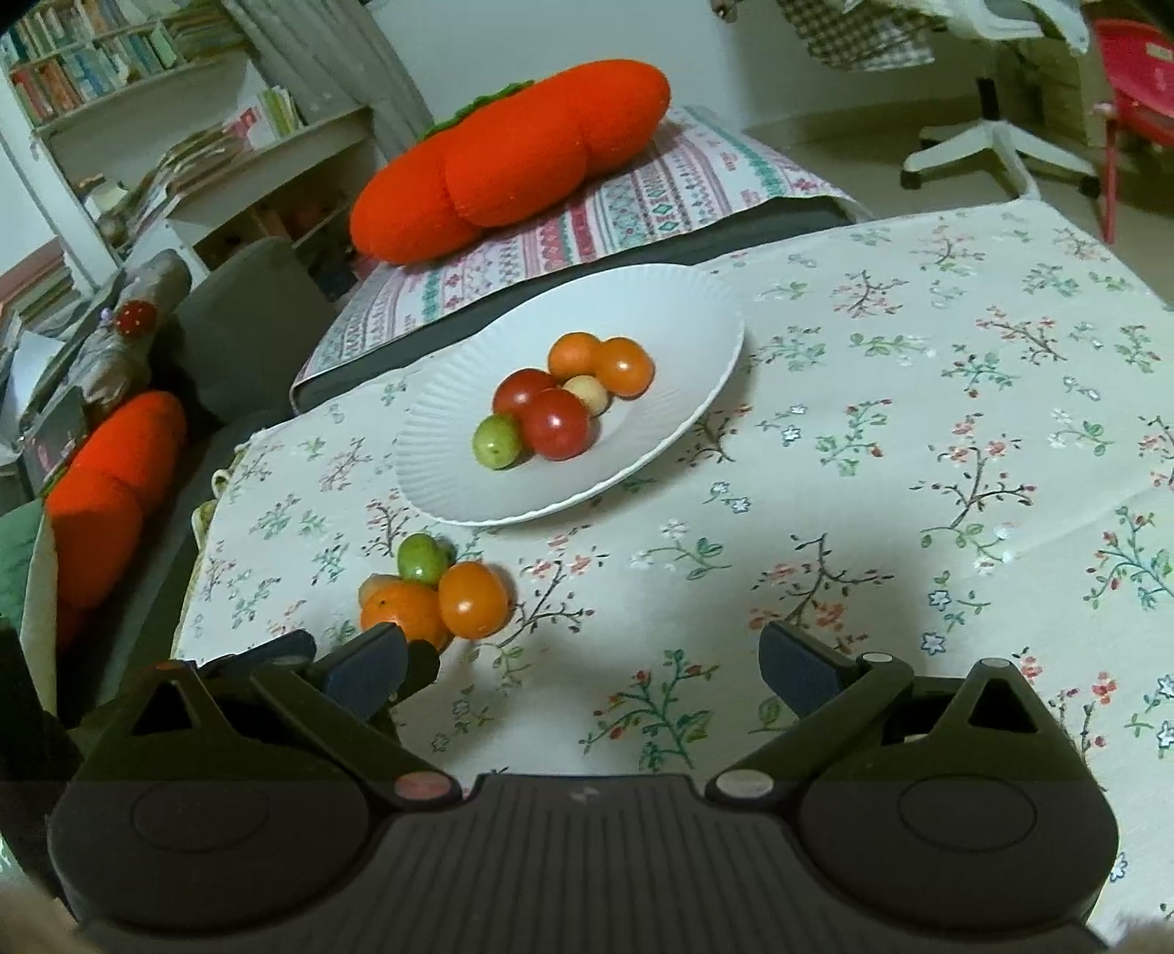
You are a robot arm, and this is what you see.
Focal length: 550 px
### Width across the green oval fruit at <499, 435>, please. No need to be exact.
27 millimeters

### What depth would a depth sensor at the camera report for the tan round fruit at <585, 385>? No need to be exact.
301 millimeters

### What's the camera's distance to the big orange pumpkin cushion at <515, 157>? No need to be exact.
381 millimeters

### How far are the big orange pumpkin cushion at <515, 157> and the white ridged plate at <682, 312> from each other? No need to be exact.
218 millimeters

